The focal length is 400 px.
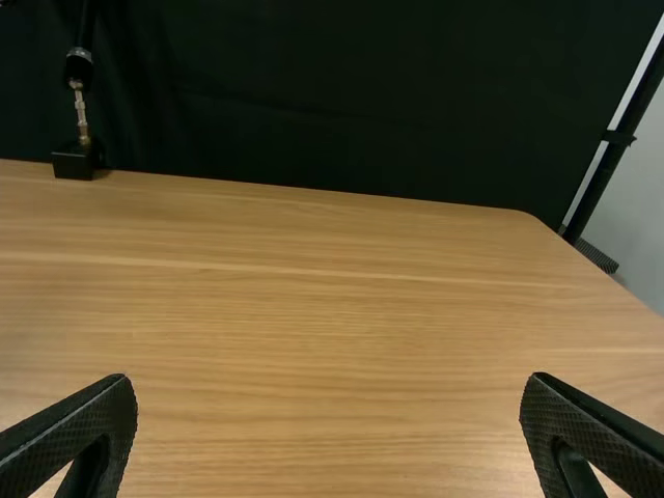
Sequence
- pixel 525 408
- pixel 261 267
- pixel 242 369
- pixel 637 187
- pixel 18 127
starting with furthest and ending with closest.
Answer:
pixel 637 187
pixel 18 127
pixel 261 267
pixel 242 369
pixel 525 408

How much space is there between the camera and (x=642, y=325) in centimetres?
43.2

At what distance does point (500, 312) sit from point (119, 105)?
2.023 feet

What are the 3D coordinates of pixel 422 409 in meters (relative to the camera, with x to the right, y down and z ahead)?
(0.071, 0.115, 0.291)

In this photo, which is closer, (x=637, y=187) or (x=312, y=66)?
(x=312, y=66)

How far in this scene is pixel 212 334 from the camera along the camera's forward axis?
325 mm

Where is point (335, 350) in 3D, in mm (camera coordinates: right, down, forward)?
(8, 81, 330)

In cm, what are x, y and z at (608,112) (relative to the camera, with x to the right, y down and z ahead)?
(48.9, -23.9, 68.7)

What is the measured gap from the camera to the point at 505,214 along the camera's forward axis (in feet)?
2.152

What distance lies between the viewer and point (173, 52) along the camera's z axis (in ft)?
1.946

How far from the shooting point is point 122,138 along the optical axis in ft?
2.129

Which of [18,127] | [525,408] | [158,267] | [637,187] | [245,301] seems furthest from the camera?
[637,187]

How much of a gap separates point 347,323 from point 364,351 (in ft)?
0.116

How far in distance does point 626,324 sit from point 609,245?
1505 millimetres

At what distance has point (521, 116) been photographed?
0.681 m

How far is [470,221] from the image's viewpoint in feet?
1.991

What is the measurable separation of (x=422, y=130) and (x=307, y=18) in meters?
0.253

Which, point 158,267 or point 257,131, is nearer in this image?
point 158,267

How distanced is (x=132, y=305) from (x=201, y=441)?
14.6cm

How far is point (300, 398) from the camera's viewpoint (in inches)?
11.15

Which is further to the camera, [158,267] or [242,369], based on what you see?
[158,267]

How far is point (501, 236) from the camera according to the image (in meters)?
0.578

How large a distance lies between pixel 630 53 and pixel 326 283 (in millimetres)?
646
